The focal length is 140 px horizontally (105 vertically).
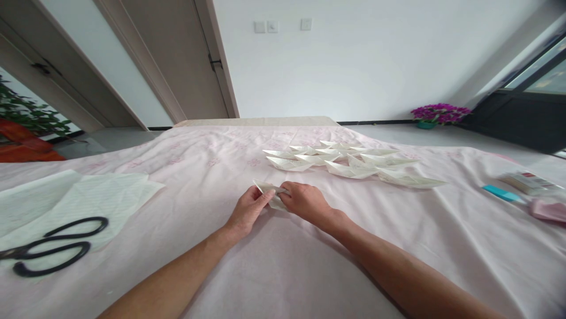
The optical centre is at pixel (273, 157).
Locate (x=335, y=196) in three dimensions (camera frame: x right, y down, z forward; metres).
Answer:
(0.161, 0.137, 0.361)

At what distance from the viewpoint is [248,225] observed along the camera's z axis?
253 mm

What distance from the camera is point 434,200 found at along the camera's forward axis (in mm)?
350

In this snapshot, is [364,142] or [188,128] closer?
[364,142]

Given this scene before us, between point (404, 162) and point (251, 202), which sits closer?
point (251, 202)

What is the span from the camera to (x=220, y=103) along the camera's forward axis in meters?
1.822

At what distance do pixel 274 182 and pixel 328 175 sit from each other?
171 mm

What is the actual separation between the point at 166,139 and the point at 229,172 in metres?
0.453

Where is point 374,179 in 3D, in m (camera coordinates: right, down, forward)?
(0.303, 0.088, 0.417)

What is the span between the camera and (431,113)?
5.323 ft

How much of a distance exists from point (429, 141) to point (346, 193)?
2561mm

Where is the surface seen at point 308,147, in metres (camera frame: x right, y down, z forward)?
(0.130, -0.051, 0.521)

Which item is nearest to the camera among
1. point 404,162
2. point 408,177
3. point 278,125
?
point 408,177

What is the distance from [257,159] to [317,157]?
0.214m

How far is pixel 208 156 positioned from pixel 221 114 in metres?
1.662

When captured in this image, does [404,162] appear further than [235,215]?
Yes

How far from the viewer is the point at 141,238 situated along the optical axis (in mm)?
286

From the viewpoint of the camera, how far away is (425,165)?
467 mm

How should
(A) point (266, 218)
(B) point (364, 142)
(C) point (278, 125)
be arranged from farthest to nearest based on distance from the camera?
(C) point (278, 125) → (B) point (364, 142) → (A) point (266, 218)

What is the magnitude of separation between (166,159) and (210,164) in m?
0.191

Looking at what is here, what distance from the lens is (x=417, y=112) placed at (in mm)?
1783

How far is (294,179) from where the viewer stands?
42.2 cm

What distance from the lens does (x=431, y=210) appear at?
32.5 cm
